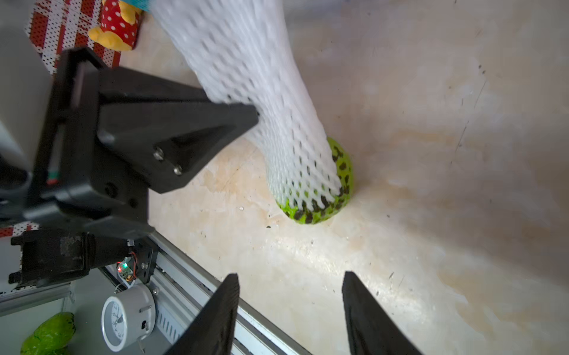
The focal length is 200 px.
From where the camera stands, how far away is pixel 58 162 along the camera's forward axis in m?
0.089

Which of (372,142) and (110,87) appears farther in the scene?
(372,142)

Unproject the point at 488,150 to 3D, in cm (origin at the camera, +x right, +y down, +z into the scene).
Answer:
(16.1, -1.8, 15.8)

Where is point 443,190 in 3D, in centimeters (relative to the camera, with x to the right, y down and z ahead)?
(13.4, 1.3, 17.1)

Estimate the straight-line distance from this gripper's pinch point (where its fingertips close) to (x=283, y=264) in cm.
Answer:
15.5

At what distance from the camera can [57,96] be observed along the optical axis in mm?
104

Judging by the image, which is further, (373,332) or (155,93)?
(155,93)

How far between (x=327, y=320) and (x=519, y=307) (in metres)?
0.151

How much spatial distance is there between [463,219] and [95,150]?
0.813 feet

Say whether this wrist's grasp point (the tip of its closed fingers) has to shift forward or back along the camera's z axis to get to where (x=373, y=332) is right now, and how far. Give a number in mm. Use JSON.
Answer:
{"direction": "back", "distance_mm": 29}

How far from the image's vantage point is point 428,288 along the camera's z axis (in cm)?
17.1

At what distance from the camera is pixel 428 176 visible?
0.177 metres

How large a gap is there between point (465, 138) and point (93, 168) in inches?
9.82

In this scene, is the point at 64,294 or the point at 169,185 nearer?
the point at 169,185

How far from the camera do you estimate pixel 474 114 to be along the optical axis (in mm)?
164

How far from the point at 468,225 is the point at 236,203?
25.2 centimetres

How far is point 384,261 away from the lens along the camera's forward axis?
189 mm

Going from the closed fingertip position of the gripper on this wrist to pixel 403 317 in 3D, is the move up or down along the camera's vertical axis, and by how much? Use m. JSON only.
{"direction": "down", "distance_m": 0.069}

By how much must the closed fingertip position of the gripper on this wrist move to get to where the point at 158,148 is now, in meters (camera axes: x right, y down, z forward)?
(-0.076, -0.065, 0.022)

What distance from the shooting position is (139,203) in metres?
0.122

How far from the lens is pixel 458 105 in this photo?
0.557 ft

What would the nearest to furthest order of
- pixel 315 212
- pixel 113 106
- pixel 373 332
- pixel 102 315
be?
1. pixel 373 332
2. pixel 113 106
3. pixel 315 212
4. pixel 102 315

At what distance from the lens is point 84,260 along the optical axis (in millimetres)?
333

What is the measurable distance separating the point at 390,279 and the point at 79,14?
84.1cm

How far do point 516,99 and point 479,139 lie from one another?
0.035 meters

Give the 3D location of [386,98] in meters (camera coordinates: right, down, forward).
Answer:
(0.099, -0.071, 0.199)

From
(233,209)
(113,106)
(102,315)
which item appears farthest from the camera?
(102,315)
